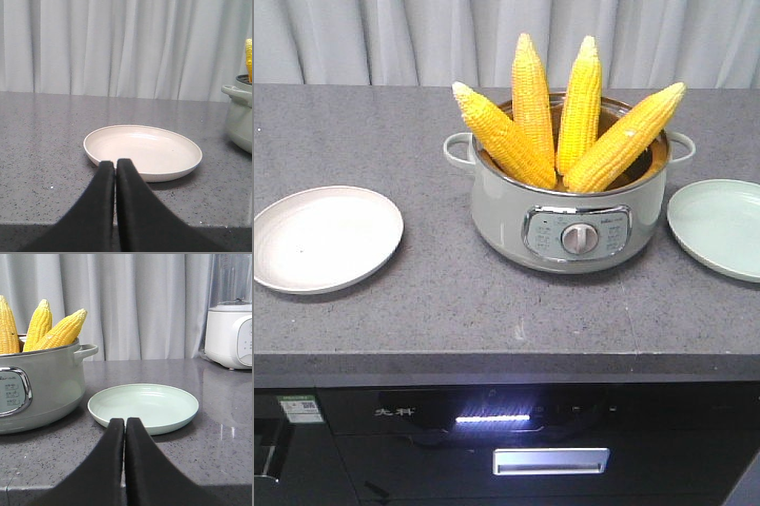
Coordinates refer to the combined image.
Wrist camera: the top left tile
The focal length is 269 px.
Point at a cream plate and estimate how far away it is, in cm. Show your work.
Pixel: (142, 150)
Opposite edges: (86, 137), (196, 167)
Apparent span = √((196 - 86)² + (167 - 137)²) = 114 px
Real span ≈ 19.3 cm
Depth = focal length · real span / apparent span = 269 · 19.3 / 114 = 45.5 cm
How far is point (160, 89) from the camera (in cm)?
91.8
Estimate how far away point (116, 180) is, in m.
0.11
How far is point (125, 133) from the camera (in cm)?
53.5
